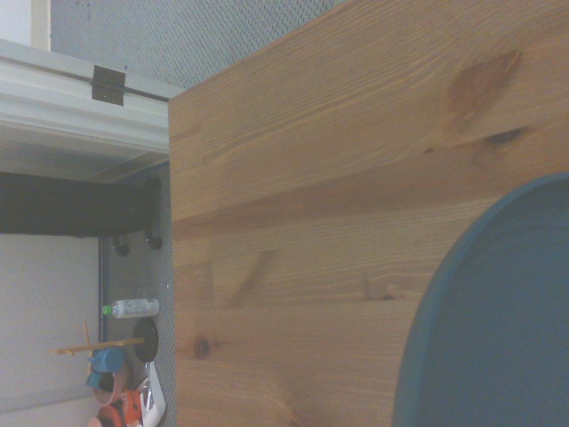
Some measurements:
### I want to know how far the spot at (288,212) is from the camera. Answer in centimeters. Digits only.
44.2

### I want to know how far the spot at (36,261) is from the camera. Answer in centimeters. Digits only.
209.7

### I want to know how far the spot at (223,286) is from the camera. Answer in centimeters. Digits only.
49.6

